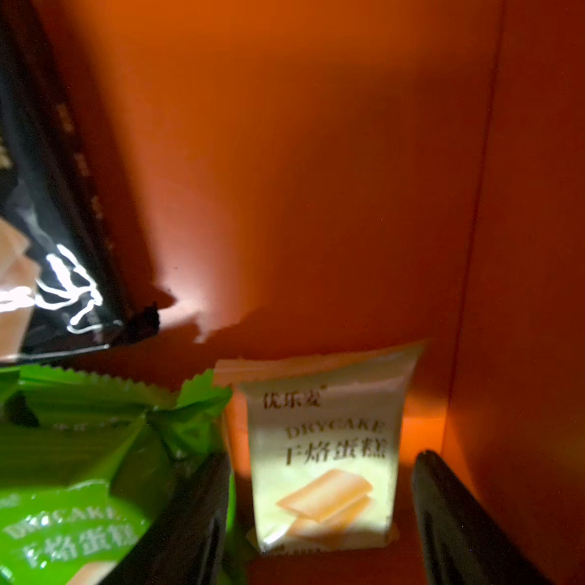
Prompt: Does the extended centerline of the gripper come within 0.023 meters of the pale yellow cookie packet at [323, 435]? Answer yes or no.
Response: yes

